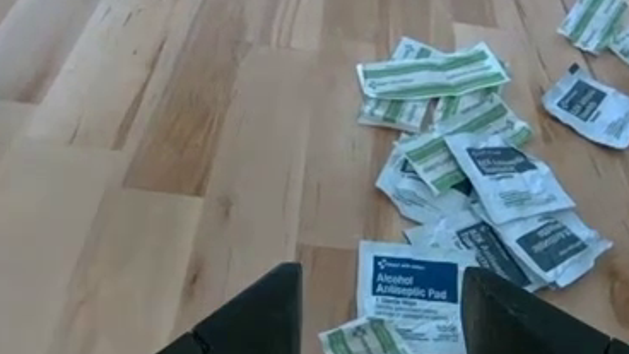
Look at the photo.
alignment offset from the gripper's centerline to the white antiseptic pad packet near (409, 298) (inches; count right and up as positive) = [0.7, -2.5]
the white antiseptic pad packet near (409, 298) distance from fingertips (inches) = 5.1
